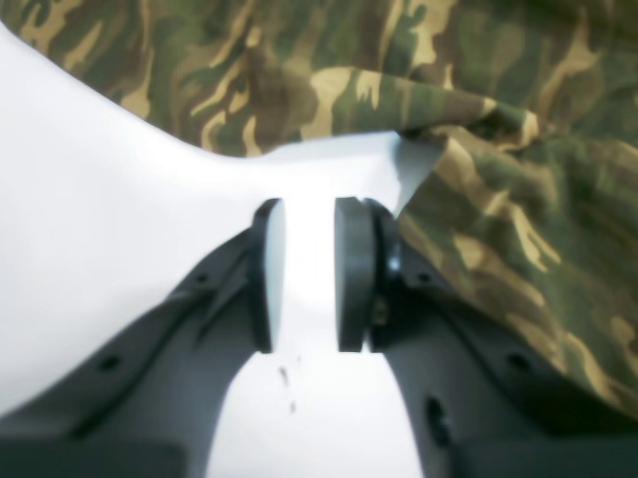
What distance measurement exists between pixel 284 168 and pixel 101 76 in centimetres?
13.6

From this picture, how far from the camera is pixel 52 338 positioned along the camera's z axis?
21.1cm

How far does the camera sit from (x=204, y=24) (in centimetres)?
21.2

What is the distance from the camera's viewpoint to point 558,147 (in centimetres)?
16.8

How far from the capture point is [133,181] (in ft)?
0.706

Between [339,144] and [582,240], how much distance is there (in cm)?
12.8

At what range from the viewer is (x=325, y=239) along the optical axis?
193 mm

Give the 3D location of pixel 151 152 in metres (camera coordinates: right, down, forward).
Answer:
(-0.100, -0.052, 0.216)

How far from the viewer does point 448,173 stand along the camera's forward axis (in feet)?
0.549

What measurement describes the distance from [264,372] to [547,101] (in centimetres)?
19.6

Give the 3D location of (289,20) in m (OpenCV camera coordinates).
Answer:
(-0.016, -0.117, 0.195)

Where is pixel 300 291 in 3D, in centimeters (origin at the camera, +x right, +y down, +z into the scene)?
(-1.0, 2.8, 19.1)

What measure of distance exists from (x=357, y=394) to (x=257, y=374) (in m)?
0.052

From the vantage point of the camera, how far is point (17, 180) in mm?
232

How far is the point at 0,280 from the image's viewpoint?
0.735 feet

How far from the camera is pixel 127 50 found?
220 mm

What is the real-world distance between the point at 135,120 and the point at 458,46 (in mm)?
188

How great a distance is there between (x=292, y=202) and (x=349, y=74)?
0.235 feet
